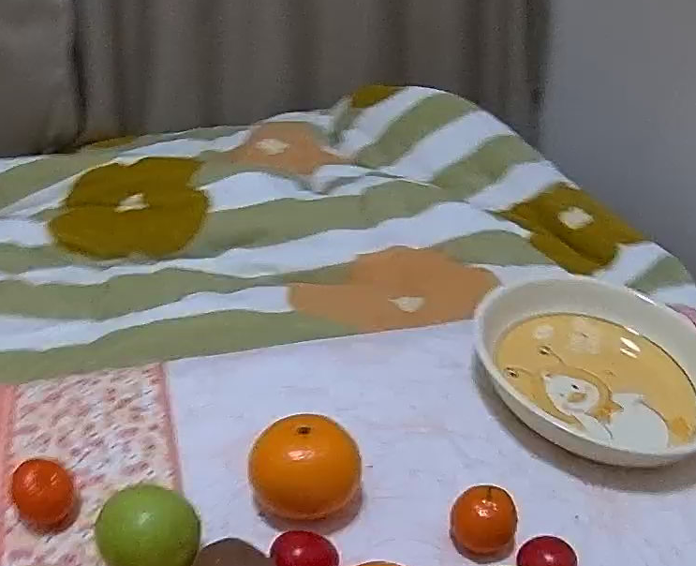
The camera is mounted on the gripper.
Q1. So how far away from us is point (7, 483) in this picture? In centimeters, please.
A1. 38.5 cm

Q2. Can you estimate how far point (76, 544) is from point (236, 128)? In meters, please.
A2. 1.220 m

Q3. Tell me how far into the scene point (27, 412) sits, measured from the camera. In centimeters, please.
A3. 44.1 cm

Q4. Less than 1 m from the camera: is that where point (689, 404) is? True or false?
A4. True

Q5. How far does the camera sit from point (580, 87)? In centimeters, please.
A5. 147.8 cm

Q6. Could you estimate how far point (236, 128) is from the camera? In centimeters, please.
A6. 146.9 cm

